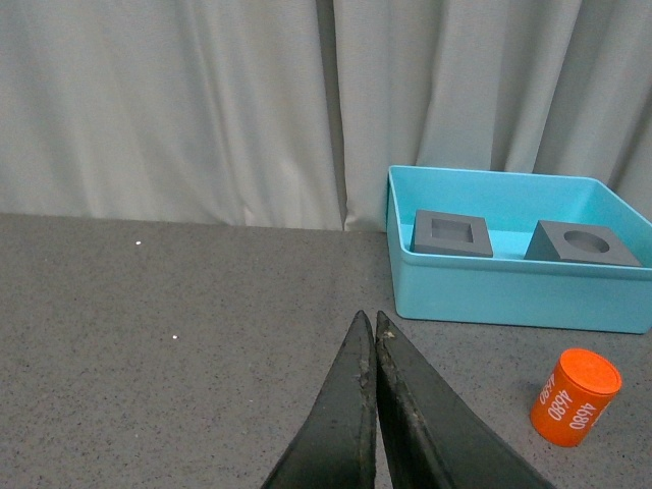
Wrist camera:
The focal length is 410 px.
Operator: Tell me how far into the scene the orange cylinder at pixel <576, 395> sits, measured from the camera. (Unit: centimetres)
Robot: 32.8 centimetres
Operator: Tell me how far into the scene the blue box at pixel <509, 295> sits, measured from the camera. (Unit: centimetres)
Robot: 45.6 centimetres
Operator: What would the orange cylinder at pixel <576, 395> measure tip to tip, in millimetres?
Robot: 91 millimetres
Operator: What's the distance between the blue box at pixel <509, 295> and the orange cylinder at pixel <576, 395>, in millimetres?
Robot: 145 millimetres
